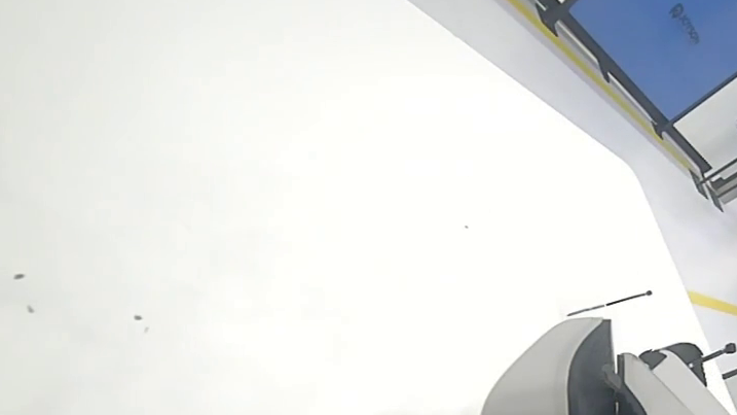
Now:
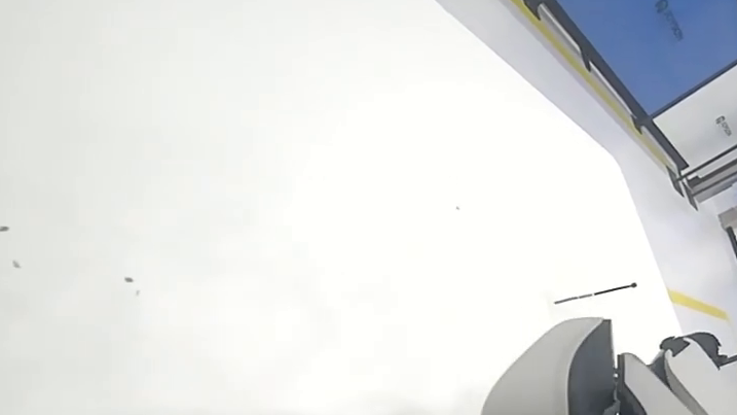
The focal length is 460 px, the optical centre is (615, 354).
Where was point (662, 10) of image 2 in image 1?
[678, 15]
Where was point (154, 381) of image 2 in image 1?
[171, 409]
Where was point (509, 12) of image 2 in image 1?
[526, 32]
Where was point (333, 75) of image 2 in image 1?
[343, 107]
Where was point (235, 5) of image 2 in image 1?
[247, 49]
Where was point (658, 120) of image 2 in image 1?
[679, 125]
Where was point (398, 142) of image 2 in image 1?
[407, 166]
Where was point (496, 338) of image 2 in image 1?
[510, 351]
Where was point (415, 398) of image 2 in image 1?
[427, 414]
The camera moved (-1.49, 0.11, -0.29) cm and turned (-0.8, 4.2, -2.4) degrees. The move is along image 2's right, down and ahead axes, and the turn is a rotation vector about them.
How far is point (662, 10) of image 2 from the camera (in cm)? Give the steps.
Same point in image 1: (678, 15)
Lens distortion: small
Without the rotation = (678, 15) rotated by (0.8, -4.2, 2.4) degrees = (659, 10)
Shift in x = 659 - 662 = -3 px, too small to triangulate
Estimated depth: about 242.6 cm
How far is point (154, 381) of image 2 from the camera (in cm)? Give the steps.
Same point in image 1: (171, 409)
Lens distortion: small
Without the rotation = (171, 409) rotated by (0.8, -4.2, 2.4) degrees = (99, 386)
Shift in x = 99 - 154 = -55 px
Pixels from centre = 99 - 615 = -516 px
Depth = (focal length * move right - pixels from centre * move ahead) / shift = (460 * (-1.49) - (-516) * (-0.29)) / (-55) = (-685.4 - 149.64) / (-55) = -835.04 / (-55) = 15.2 cm
